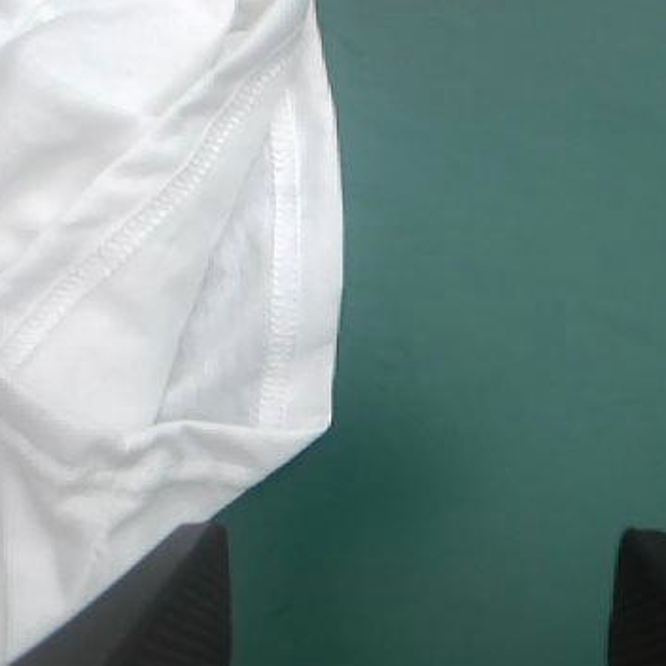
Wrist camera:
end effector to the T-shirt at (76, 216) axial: 5.3 in
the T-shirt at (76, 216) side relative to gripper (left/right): left
